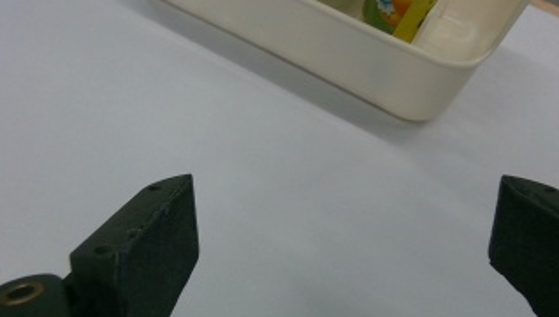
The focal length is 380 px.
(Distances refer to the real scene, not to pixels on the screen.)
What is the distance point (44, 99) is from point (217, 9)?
101mm

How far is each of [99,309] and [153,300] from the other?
11mm

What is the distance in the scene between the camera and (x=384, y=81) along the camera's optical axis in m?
0.191

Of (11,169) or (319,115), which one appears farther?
(319,115)

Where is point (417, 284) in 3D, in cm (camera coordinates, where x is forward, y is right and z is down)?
(15.4, 5.8, 5.3)

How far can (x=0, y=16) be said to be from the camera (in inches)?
9.11

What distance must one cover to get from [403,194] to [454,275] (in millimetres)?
43

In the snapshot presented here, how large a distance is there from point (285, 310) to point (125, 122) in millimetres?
118

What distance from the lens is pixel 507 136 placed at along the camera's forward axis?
0.703ft

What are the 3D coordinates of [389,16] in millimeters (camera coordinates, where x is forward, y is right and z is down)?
(195, 57, -73)

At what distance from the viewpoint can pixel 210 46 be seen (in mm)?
235

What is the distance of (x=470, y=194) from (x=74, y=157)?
0.619ft

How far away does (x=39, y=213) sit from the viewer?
0.160 m

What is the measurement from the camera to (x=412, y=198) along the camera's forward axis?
0.181 meters

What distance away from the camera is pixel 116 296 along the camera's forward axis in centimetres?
6.4

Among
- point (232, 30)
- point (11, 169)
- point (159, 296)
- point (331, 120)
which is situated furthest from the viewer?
point (232, 30)

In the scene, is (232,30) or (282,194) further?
(232,30)

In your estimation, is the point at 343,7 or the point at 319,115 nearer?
the point at 319,115

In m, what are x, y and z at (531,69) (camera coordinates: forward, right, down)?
(0.258, 0.179, -0.063)

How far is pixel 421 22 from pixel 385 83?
0.033m

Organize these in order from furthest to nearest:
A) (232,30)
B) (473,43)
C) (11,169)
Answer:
1. (473,43)
2. (232,30)
3. (11,169)

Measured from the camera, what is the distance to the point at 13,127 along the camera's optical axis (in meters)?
0.185

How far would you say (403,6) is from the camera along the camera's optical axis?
0.180 m
